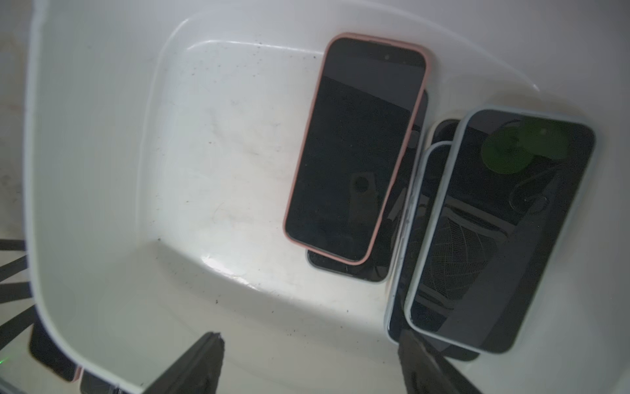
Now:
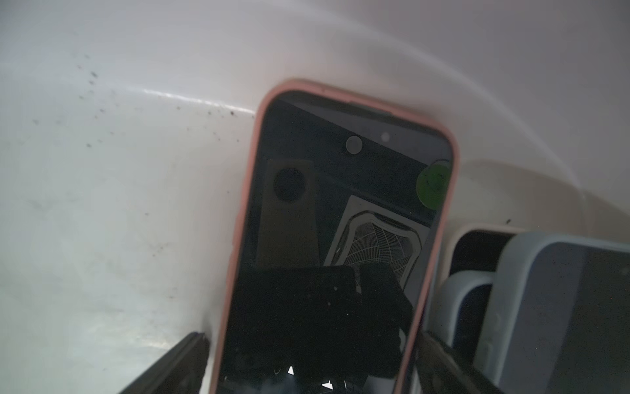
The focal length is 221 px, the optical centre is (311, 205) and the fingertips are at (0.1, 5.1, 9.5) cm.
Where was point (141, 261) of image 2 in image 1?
[267, 131]
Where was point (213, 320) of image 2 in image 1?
[295, 161]
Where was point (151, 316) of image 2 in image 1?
[268, 159]
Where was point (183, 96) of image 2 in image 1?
[294, 48]
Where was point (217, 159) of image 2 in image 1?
[305, 81]
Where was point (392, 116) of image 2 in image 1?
[391, 46]
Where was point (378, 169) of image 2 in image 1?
[385, 77]
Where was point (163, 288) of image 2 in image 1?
[275, 146]
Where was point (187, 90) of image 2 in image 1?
[296, 46]
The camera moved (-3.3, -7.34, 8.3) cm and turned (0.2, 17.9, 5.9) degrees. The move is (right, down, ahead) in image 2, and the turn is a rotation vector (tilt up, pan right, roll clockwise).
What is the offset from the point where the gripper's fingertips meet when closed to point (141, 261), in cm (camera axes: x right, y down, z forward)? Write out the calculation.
Same point in image 1: (267, 131)
Lens distortion: small, but non-square pixels can throw off triangulation
Depth by eye ≈ 8.8 cm
Right of the camera ≈ -6.8 cm
Down from the camera ≈ 2.0 cm
From the fingertips = (right, down, depth) - fingertips = (-6.8, 2.0, 8.8) - (0.1, 5.1, 9.5) = (-6.9, -3.1, -0.7) cm
Between the fingers? no
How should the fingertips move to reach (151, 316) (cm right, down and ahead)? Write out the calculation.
Same point in image 1: (268, 159)
Lens distortion: small, but non-square pixels can throw off triangulation
Depth by eye ≈ 9.2 cm
Right of the camera ≈ -6.7 cm
Down from the camera ≈ 4.3 cm
From the fingertips = (right, down, depth) - fingertips = (-6.7, 4.3, 9.2) - (0.1, 5.1, 9.5) = (-6.8, -0.8, -0.3) cm
Between the fingers? no
